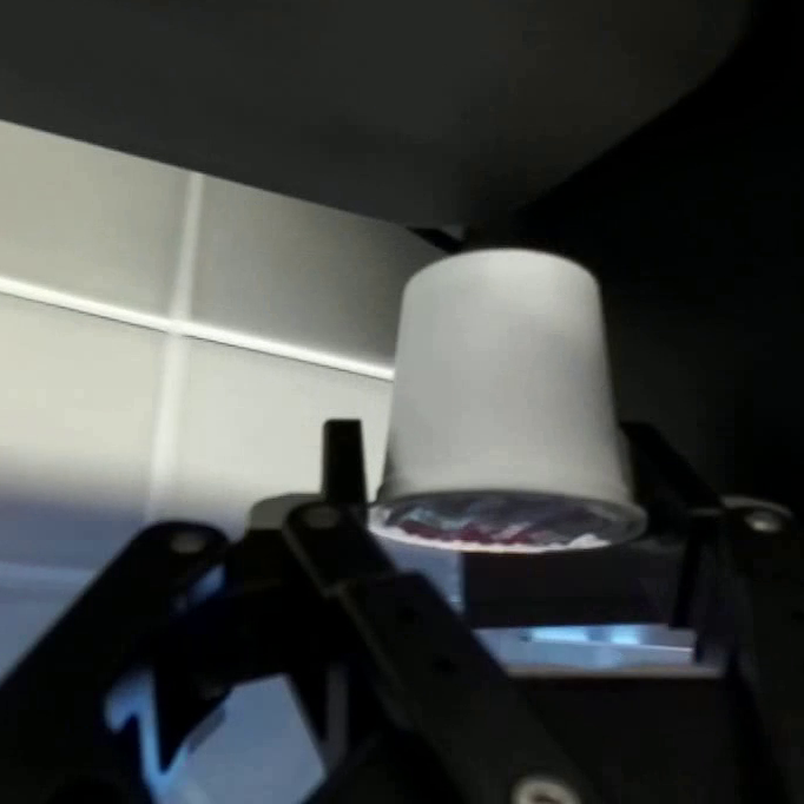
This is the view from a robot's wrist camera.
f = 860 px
How far should the jaws open to grab the coffee pod (inches)? Return JSON.
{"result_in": 1.6}
How much does the coffee pod measure along its longest side (inches)? Return JSON.
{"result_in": 2.3}
